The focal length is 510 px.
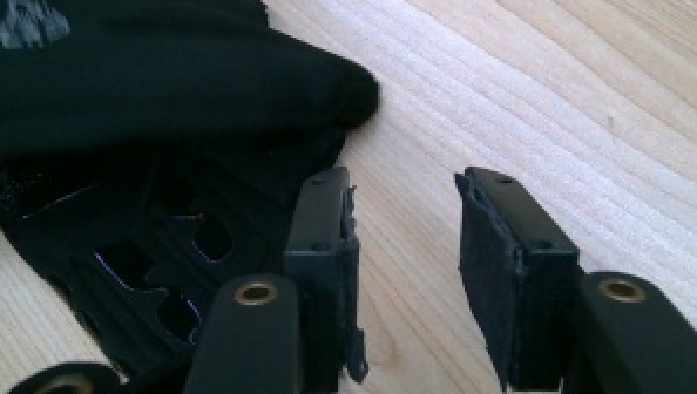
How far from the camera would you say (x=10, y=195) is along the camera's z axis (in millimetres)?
170

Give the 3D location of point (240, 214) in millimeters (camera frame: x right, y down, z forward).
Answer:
(-34, 5, 161)

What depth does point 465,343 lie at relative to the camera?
0.488 ft

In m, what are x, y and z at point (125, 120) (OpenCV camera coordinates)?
(-0.053, -0.018, 0.121)

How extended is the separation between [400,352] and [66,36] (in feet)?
0.395

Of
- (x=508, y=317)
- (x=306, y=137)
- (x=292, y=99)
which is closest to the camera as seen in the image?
(x=508, y=317)

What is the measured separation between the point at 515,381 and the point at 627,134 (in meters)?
0.115

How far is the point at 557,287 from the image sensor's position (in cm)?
7.4

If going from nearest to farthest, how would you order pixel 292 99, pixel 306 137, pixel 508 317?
pixel 508 317
pixel 292 99
pixel 306 137

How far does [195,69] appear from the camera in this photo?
0.419ft

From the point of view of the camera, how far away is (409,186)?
16.5cm

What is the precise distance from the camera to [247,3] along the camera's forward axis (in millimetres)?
178

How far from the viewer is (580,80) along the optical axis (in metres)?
0.169

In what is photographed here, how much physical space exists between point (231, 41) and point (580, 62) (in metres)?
0.117

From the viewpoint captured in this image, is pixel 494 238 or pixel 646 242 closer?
pixel 494 238

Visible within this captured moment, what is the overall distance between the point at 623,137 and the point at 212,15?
0.435 ft

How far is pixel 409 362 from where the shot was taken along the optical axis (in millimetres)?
149

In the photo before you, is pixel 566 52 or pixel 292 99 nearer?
pixel 292 99

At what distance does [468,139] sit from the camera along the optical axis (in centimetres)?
16.7

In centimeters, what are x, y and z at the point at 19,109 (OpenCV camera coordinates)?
(-7.4, -2.0, 11.5)

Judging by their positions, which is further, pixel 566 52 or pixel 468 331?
pixel 566 52

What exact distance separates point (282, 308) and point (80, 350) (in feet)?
0.403

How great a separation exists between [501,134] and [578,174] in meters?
0.027
